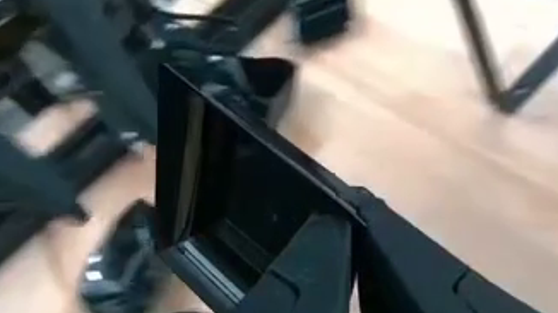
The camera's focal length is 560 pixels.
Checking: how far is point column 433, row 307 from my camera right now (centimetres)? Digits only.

6.4

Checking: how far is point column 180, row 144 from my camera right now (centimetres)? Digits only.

13.7

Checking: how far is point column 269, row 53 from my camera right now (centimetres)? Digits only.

52.7

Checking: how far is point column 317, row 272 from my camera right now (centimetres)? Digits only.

7.4

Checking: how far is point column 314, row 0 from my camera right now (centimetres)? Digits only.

52.4

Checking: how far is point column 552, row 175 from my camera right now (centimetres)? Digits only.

32.2

